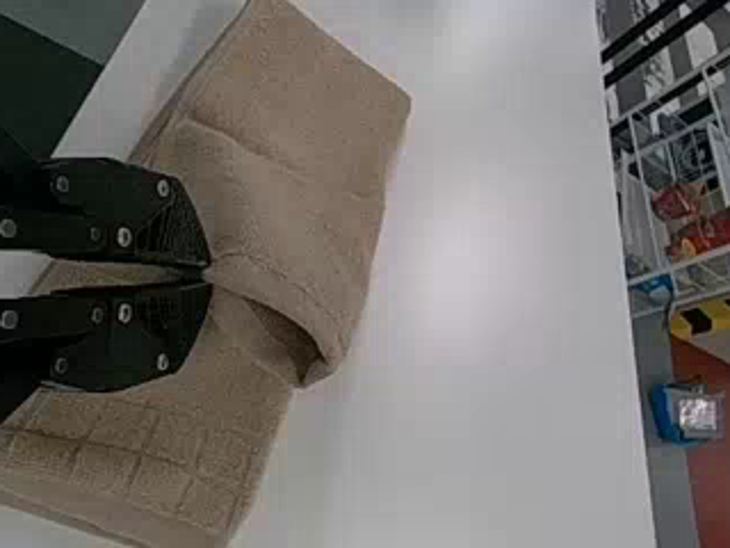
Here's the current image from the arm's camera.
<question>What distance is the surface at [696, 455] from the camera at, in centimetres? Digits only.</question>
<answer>208.9</answer>
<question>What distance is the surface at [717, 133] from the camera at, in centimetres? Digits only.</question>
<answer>194.7</answer>
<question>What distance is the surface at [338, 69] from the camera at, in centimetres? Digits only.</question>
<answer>43.1</answer>
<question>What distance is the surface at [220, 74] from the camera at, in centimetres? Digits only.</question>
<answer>35.7</answer>
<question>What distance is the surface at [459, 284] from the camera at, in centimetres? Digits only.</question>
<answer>46.3</answer>
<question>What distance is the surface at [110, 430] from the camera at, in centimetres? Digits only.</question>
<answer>26.7</answer>
